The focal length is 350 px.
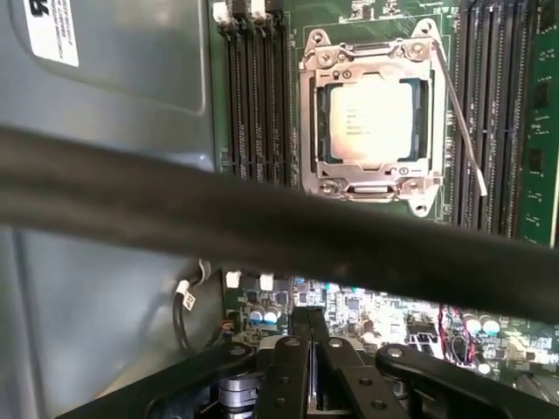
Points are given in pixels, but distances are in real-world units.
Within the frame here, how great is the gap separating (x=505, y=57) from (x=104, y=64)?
0.18 m

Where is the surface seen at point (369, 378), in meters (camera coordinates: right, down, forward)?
(0.027, 0.051, 0.106)

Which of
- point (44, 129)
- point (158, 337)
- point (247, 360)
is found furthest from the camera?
point (158, 337)

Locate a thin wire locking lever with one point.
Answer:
[463,122]

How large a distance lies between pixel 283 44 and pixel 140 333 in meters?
0.16

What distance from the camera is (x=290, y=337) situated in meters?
0.14

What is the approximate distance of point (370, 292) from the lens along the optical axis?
0.668 ft

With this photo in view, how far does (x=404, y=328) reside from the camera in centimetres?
20.3

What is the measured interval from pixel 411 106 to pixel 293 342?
13.1 centimetres

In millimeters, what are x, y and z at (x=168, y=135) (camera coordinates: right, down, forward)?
(-52, -37, 161)

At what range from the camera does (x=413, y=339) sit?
0.20 metres

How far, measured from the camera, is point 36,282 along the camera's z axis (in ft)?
0.32

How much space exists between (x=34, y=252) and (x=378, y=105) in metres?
0.16

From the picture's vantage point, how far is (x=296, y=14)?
0.19 metres

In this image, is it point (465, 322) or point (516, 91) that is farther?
point (465, 322)

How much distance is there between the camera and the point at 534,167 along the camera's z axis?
16.4cm

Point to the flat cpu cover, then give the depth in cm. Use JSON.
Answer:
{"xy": [312, 122], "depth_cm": 19.1}

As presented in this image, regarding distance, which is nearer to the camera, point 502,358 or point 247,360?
point 247,360

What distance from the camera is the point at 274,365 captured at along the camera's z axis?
4.52 inches
